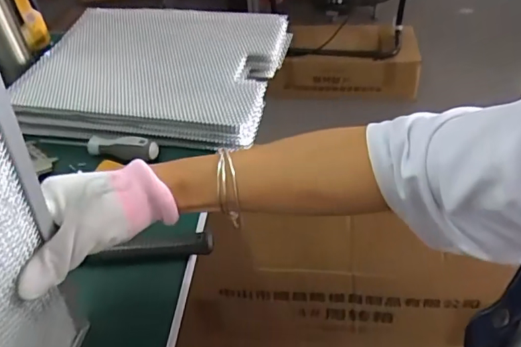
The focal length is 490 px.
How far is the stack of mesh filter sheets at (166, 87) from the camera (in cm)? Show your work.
Opposite edges: (8, 87), (264, 100)
Real span ≈ 36.2 cm
Span in pixels = √((264 - 8)² + (100 - 87)²) = 256 px
Distance = focal length · real span / span in pixels = 490 · 36.2 / 256 = 69.3 cm
